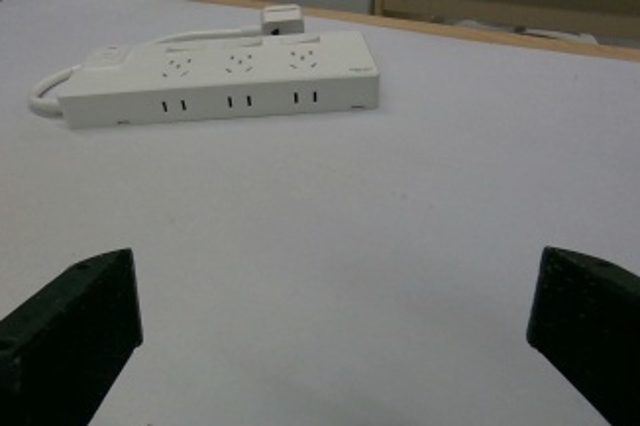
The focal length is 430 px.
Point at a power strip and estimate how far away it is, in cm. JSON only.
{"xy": [209, 79], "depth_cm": 28.1}
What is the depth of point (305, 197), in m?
0.223
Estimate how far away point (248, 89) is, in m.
0.278
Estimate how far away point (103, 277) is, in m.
0.079
